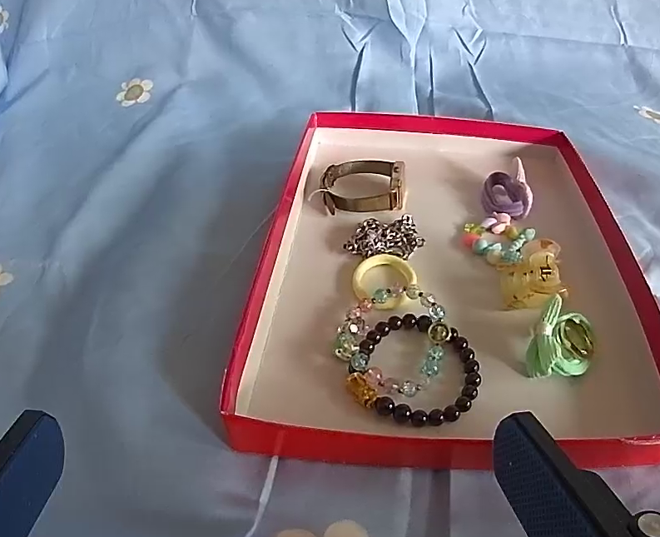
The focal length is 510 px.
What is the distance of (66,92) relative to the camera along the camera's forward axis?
56.0cm

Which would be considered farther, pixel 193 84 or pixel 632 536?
pixel 193 84

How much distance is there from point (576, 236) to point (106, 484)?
309 mm

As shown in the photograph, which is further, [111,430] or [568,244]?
[568,244]

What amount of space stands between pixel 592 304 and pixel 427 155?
7.30 inches

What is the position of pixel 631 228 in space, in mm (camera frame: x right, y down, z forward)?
(223, -29, 330)

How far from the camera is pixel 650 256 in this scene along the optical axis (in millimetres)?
305

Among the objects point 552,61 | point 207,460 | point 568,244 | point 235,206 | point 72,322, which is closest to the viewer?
point 207,460

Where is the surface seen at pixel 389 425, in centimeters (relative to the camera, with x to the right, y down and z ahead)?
(2.7, 6.8, 21.6)

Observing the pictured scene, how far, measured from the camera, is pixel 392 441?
0.604 ft

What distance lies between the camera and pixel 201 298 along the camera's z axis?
0.281 m

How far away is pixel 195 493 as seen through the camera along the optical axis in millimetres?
184

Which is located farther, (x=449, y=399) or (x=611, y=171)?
(x=611, y=171)

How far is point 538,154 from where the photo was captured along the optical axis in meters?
0.395

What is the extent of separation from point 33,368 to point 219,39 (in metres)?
0.430

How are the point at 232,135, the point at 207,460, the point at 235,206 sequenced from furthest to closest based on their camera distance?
the point at 232,135, the point at 235,206, the point at 207,460

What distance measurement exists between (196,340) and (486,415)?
5.80 inches

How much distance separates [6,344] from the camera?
0.275 m

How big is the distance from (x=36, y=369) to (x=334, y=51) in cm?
43.7

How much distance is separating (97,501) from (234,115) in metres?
0.410

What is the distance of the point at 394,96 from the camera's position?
0.507 m

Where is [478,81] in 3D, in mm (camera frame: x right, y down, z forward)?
(163, -199, 509)

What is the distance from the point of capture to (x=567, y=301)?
271 millimetres
